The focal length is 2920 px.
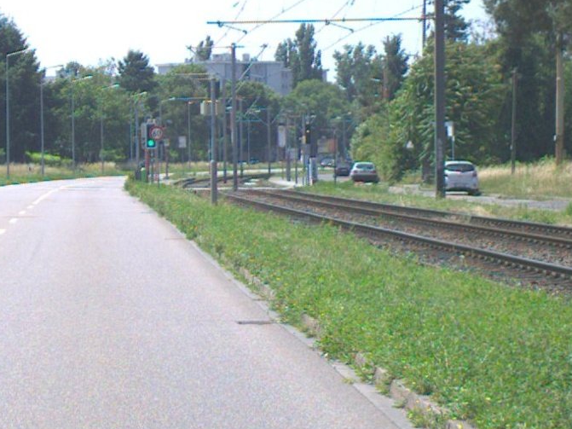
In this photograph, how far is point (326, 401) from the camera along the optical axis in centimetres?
1812

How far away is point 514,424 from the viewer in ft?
47.3

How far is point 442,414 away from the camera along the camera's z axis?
16.6 meters

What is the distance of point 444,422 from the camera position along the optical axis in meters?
16.2

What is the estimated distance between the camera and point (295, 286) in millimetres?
30331

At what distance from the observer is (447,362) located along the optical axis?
18.3 metres

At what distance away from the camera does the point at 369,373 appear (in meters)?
20.3

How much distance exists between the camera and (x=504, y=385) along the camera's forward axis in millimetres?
16641
